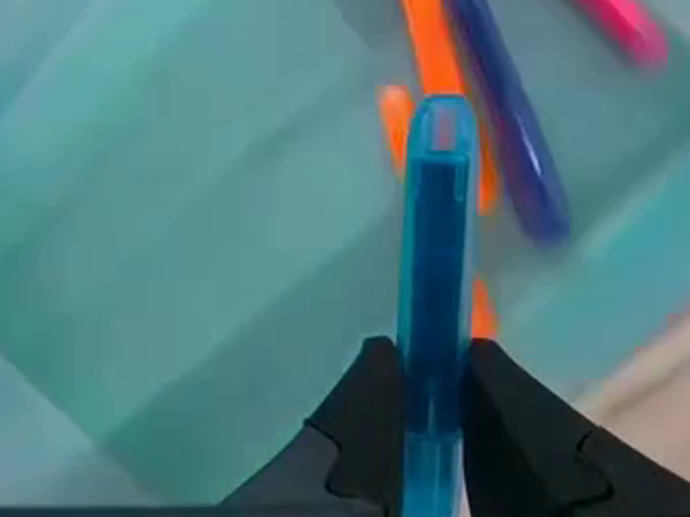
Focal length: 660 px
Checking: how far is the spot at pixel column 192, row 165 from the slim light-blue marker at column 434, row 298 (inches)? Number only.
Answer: 5.6
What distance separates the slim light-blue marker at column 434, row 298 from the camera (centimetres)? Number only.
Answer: 9.6
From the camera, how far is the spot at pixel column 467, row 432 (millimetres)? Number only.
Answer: 94
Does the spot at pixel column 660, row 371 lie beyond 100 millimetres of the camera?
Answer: Yes
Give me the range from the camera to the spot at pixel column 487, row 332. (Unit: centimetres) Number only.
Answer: 21.1
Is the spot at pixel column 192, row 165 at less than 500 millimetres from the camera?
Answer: Yes
